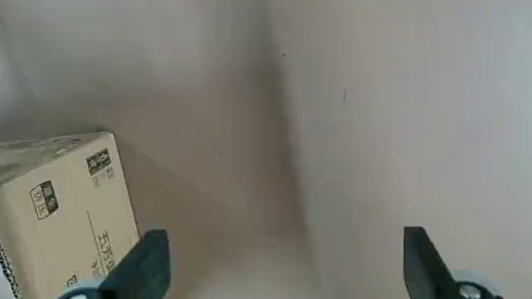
Gripper needs to go left or right to reach the box located at <58, 218>? Return JSON.
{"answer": "left"}
In gripper-forward terms, how far away is the box located at <58, 218> from the tips (centimetres)? Return JSON.
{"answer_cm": 28.1}
